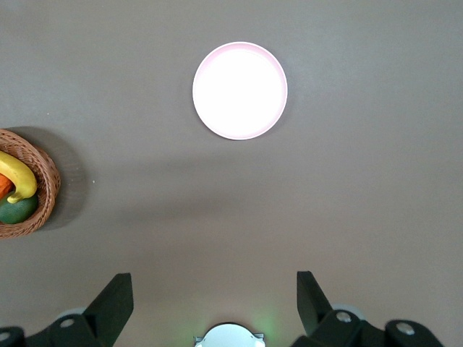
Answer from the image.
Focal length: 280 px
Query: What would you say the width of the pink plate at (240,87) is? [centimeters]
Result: Roughly 19.6 cm
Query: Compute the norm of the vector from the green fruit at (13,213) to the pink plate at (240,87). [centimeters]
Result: Roughly 55.8 cm
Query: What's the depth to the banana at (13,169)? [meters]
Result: Roughly 0.558 m
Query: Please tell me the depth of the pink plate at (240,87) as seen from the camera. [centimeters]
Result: Roughly 58.9 cm
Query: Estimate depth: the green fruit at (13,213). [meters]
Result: Roughly 0.598 m
